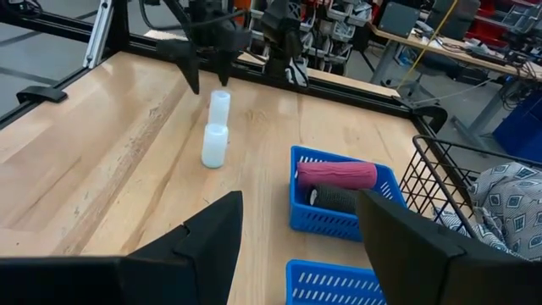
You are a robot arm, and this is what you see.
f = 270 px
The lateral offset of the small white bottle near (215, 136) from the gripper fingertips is 9 centimetres to the left.
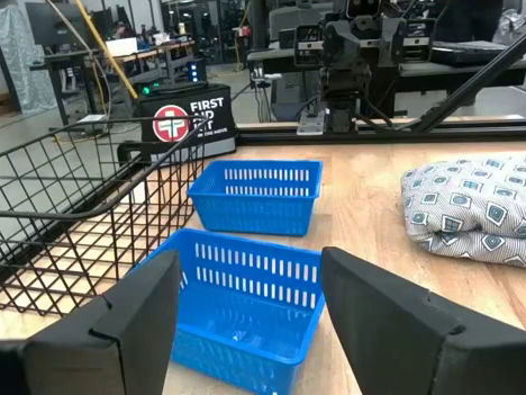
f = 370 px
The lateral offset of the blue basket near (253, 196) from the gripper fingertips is 3 centimetres to the right.
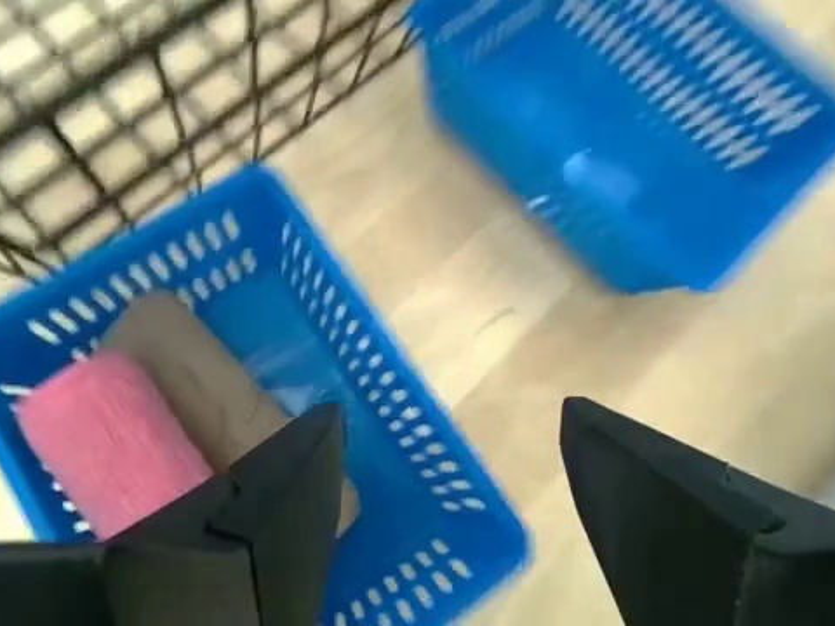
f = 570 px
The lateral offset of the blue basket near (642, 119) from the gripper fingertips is 10 centimetres to the right.
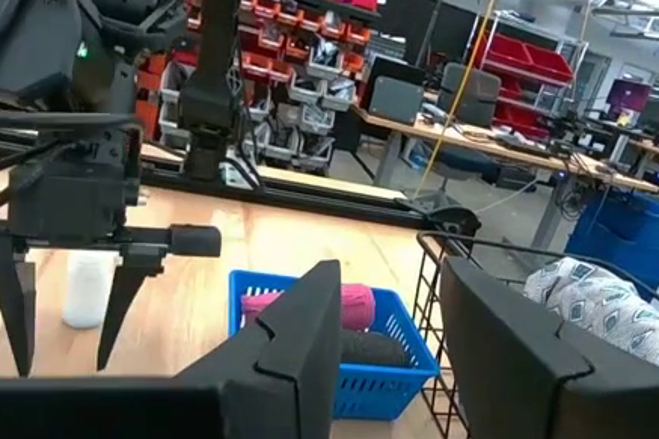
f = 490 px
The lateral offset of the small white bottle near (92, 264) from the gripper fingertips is 21 centimetres to the left.
